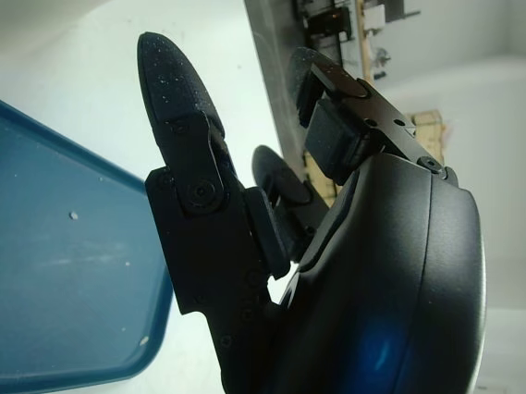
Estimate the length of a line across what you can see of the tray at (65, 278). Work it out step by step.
True size ≈ 18.2 cm
Edge pixels: (85, 149), (85, 386)
Size in pixels = 386 − 149 = 237 px
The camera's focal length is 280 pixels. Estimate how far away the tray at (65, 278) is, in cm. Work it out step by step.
Distance = focal length × true size / size in pixels = 280 × 18.2 / 237 = 21.5 cm
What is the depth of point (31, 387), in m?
0.176
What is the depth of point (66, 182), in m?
0.200
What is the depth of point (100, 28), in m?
0.230
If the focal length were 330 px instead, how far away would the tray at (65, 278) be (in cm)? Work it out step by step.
Distance = focal length × true size / size in pixels = 330 × 18.2 / 237 = 25.3 cm
